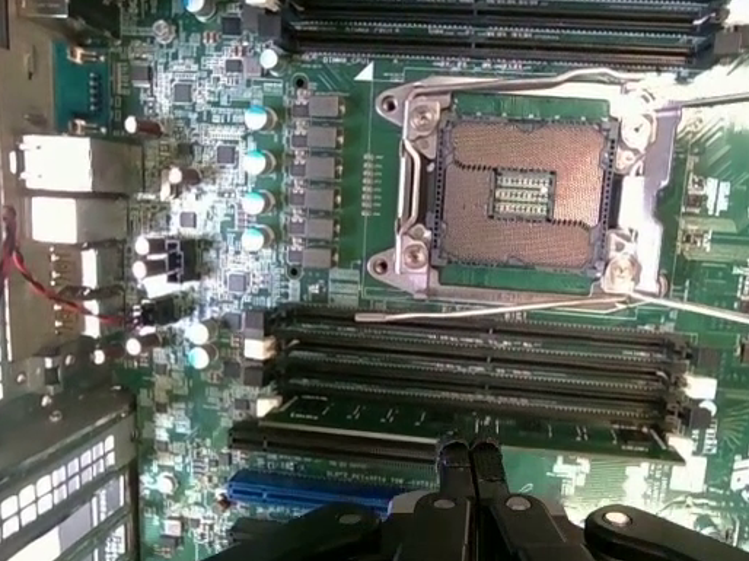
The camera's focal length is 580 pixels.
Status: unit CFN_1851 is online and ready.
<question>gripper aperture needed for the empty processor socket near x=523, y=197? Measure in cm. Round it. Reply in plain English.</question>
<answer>The real-world width of the empty processor socket near x=523, y=197 is close to 6 cm.</answer>
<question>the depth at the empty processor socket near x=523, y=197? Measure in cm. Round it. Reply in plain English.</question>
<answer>The distance between the lens and the empty processor socket near x=523, y=197 is 19 cm.</answer>
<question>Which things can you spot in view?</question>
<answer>Motherboard, processor socket, memory slots, memory module, blue slot, capacitors, red and black wires, gripper</answer>
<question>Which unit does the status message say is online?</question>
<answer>CFN_1851</answer>
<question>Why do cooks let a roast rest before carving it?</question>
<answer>Resting helps the meat hold on to its juices when it is cut.</answer>
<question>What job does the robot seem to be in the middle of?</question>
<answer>It seems to be assembling or servicing a computer motherboard.</answer>
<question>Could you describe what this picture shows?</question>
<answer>A black gripper hovers over a green computer motherboard with an open processor socket, memory slots and a blue expansion slot.</answer>
